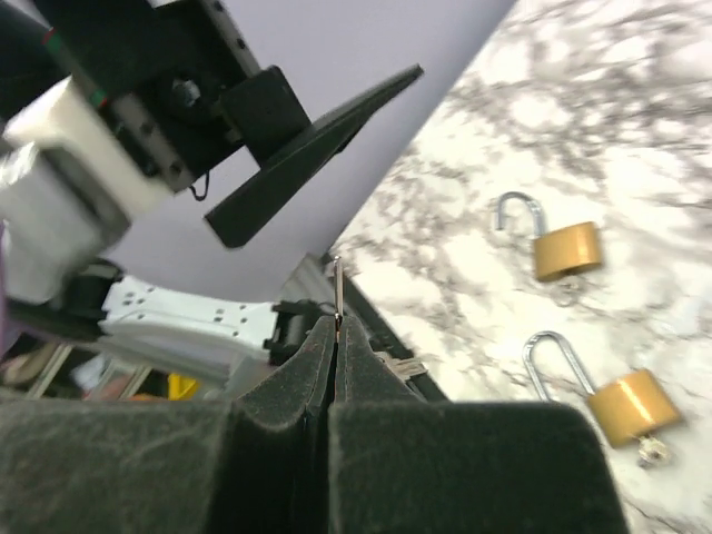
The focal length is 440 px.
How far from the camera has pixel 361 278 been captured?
0.700 metres

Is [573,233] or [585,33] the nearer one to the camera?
[573,233]

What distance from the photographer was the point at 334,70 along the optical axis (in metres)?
0.708

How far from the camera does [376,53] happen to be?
0.724m

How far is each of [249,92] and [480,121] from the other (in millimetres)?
517

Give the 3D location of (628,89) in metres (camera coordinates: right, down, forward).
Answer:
(0.312, -0.209, 0.501)

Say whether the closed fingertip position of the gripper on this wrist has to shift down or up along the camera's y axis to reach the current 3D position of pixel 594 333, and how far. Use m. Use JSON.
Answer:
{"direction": "down", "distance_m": 0.041}

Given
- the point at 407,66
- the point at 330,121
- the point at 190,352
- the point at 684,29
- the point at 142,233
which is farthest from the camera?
the point at 190,352

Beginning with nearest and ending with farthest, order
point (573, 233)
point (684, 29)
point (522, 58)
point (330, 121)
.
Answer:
point (330, 121) < point (573, 233) < point (684, 29) < point (522, 58)

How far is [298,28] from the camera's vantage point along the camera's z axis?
0.659 m

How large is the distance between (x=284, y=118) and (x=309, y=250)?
0.613m

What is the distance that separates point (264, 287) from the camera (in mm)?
845

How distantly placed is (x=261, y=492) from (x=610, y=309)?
440 millimetres

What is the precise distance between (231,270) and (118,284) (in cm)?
29.3

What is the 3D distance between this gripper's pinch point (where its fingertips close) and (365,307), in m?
0.519

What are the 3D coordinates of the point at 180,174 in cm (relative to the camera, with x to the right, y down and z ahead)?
(-8.4, -4.5, 20.5)

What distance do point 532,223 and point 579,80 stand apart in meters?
0.210

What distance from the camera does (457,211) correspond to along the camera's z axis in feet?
2.005

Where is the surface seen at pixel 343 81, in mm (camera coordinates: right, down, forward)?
(-26, -311, 722)

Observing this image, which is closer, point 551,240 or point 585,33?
point 551,240

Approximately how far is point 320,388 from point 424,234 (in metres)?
0.569

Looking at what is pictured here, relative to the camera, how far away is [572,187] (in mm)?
497

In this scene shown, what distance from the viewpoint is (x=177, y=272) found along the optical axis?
2.479 feet

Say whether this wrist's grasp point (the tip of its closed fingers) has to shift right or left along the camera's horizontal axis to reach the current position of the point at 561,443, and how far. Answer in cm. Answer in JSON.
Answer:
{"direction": "right", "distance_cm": 2.1}

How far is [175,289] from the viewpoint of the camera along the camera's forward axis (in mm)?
768

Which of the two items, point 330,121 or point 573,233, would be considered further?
point 573,233

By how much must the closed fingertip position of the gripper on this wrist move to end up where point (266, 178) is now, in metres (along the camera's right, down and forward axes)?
(-0.037, -0.062, 0.056)
